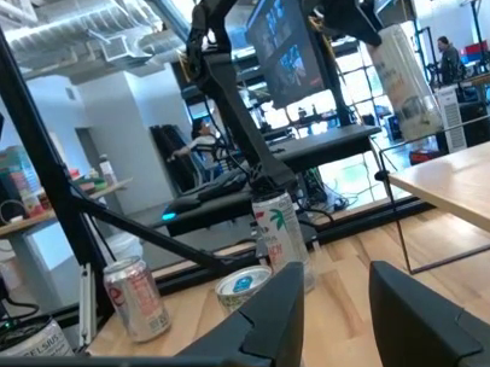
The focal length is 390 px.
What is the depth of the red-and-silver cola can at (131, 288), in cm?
59.2
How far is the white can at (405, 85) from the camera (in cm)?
52.6
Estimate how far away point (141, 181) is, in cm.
497.3
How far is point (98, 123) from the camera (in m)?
4.83
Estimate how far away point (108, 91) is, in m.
4.78
